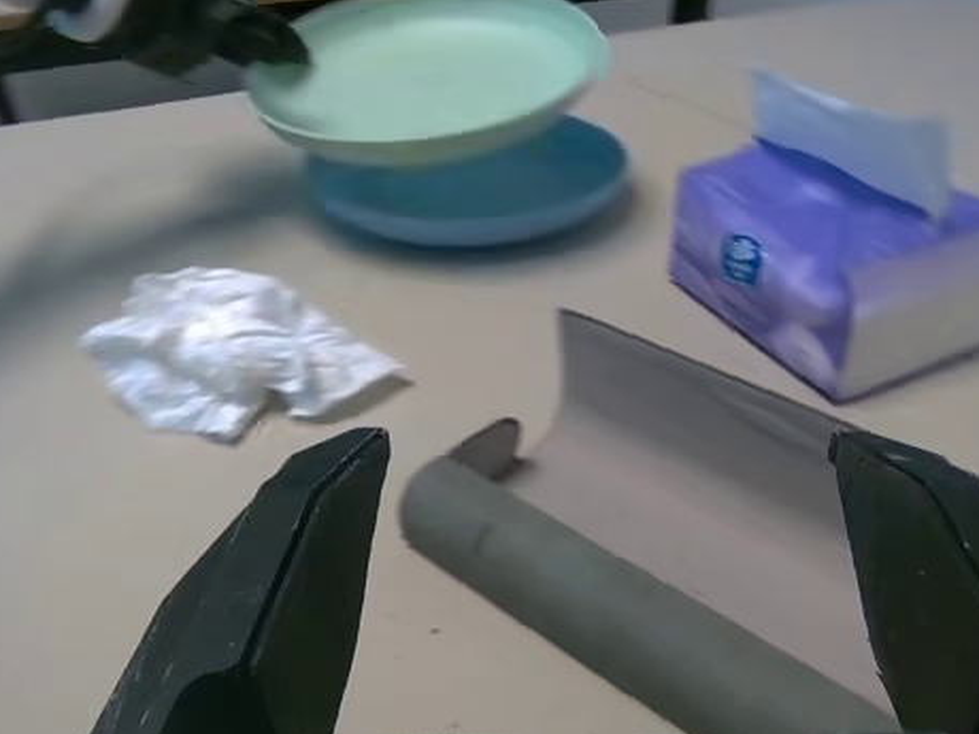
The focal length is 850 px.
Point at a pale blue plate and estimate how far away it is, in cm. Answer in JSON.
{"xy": [469, 186], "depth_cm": 49.8}
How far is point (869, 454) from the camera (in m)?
0.110
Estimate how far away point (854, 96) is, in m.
0.685
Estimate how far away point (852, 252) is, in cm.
32.4
